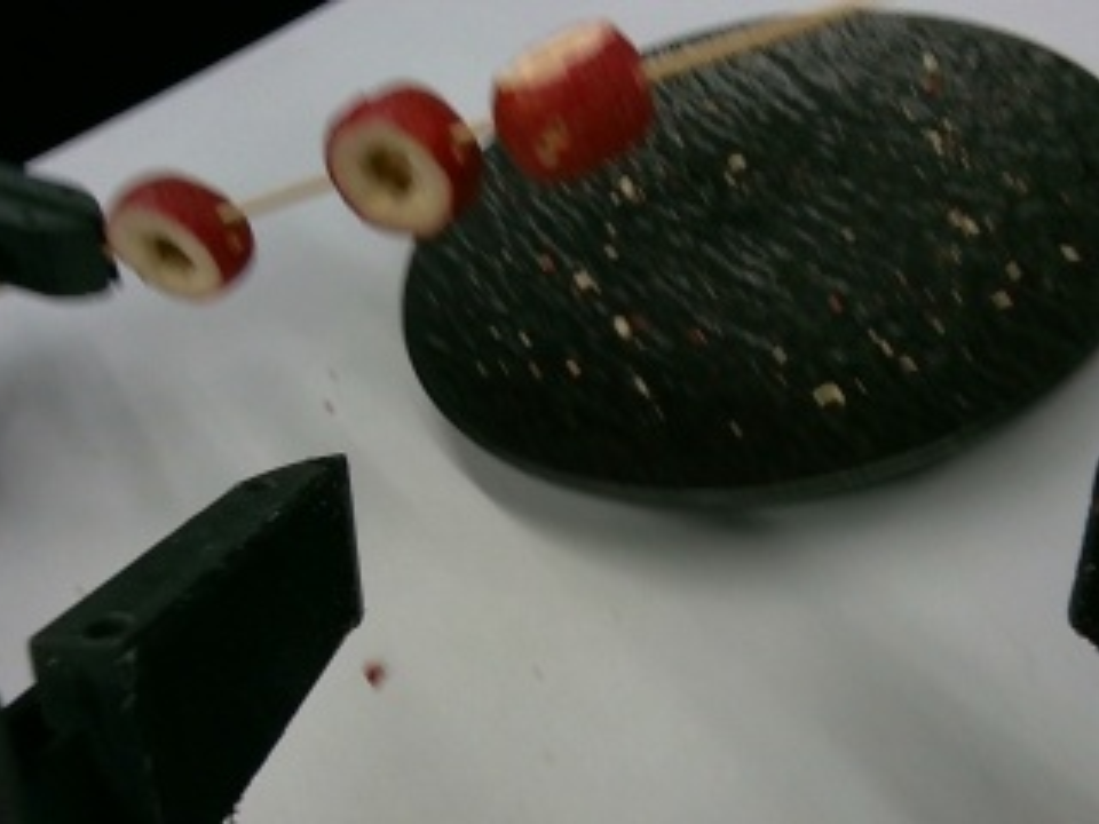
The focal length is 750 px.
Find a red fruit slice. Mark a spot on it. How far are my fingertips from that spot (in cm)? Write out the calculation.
Where the fingertips would meet: pixel (702, 469), depth ≈ 11.2 cm
Red fruit slice: pixel (571, 94), depth ≈ 13.6 cm
Forward = object depth - fingertip depth = 13.6 - 11.2 = 2.4 cm
Right of the fingertips ≈ -2.2 cm
Down from the fingertips ≈ -6.7 cm
Straight-line distance = √(forward² + right² + down²) = √(2.4² + (-2.2)² + (-6.7)²) = 7.4 cm
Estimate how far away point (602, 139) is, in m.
0.141
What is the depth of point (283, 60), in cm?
44.4
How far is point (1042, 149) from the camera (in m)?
0.202
